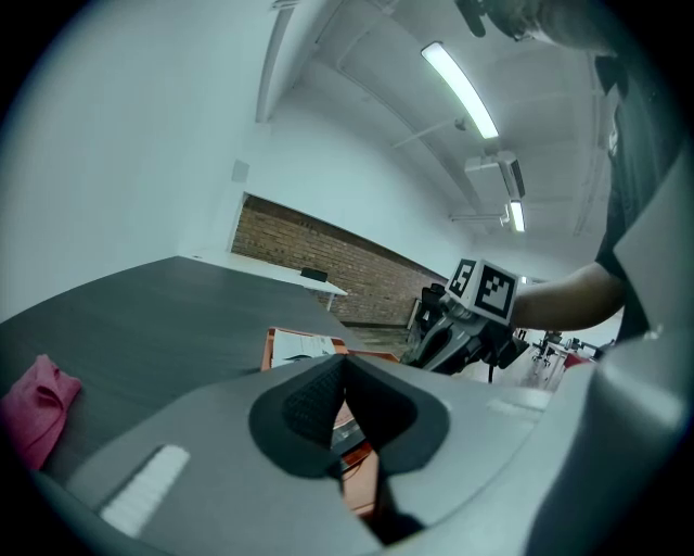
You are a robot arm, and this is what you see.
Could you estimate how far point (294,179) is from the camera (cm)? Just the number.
155.3
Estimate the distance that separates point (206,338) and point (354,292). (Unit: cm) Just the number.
214.7
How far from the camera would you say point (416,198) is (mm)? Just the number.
2434
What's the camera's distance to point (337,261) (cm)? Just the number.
213.3
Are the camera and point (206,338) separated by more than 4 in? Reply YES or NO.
YES.
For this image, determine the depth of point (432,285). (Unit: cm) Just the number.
237.5
